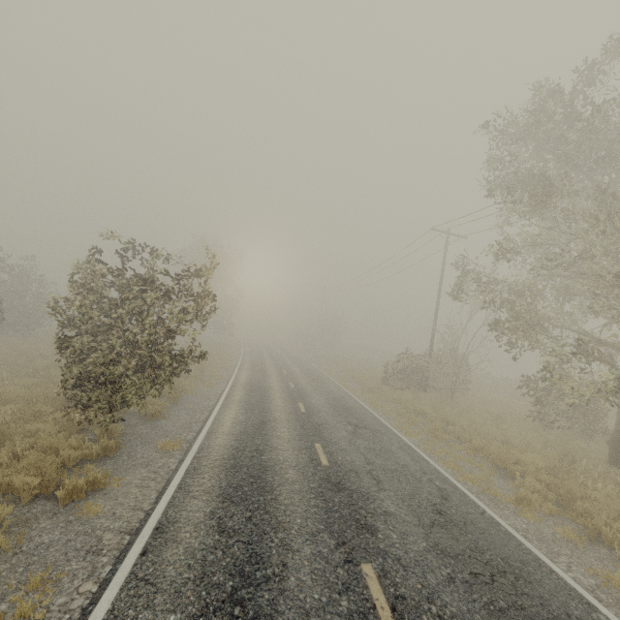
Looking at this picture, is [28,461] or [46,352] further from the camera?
[46,352]

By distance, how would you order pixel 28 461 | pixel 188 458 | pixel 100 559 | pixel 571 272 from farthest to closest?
pixel 571 272 → pixel 188 458 → pixel 28 461 → pixel 100 559

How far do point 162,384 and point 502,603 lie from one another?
8759mm

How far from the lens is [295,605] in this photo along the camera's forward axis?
13.5ft

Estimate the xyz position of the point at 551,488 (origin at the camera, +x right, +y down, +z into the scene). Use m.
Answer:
(7.18, 5.31, 9.21)

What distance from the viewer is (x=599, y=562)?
6.15 m

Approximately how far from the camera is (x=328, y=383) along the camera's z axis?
851 inches

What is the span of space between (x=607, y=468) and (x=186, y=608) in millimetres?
14386

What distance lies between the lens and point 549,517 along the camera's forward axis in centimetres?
761

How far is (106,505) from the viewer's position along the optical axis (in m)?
6.14

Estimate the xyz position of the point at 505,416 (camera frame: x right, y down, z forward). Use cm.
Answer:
(1137, 618, 1806)

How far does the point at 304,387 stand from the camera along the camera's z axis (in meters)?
18.9

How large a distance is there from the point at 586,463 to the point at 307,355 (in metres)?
33.5

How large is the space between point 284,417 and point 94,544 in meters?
7.68

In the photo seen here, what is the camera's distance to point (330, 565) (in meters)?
4.88

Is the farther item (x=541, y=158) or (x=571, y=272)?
(x=571, y=272)

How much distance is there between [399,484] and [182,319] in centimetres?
699

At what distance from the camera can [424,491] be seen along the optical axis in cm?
770

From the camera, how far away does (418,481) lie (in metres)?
8.19

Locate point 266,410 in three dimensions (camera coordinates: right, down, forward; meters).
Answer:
(-1.82, 4.22, 13.05)

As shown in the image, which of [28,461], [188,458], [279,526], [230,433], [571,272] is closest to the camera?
[279,526]

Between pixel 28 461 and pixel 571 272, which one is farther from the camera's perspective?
pixel 571 272
